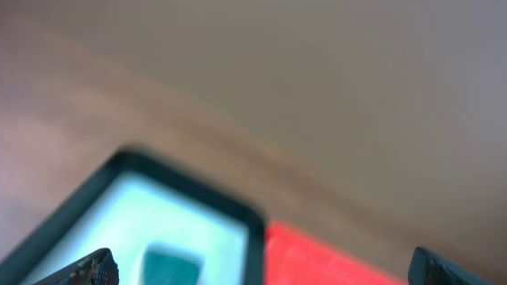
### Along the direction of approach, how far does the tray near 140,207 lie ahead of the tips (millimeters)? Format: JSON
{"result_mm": 194}

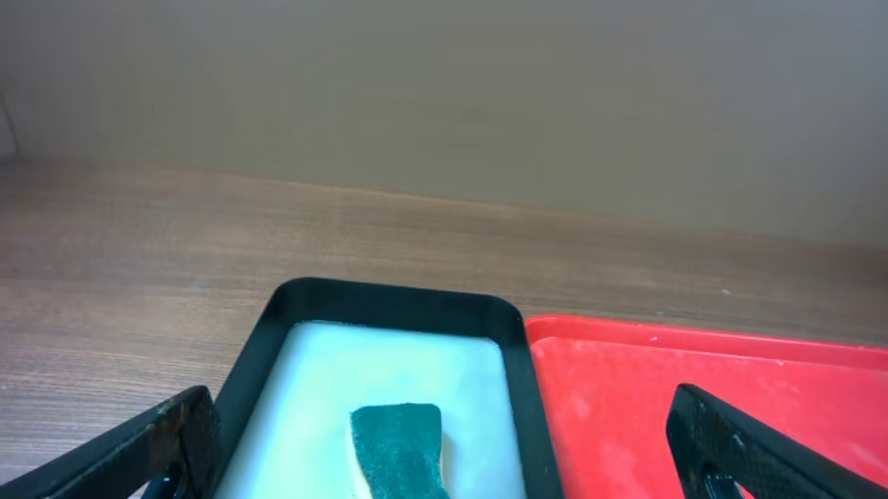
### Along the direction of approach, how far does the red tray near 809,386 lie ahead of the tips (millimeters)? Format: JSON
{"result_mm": 215}

